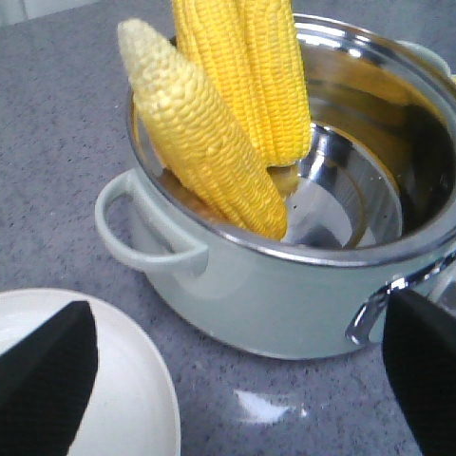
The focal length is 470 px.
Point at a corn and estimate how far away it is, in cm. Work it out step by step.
Position in the image: (199, 140)
Endpoints: (160, 157), (230, 111)
Span in pixels = √((230 - 160)² + (157 - 111)²) = 84 px
Actual span ≈ 4.6 cm
Depth = focal length · actual span / span in pixels = 470 · 4.6 / 84 = 25.7 cm
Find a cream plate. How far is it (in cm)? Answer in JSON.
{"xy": [130, 418], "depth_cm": 30.0}
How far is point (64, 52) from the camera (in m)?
0.553
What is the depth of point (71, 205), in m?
0.413
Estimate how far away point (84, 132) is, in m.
0.472
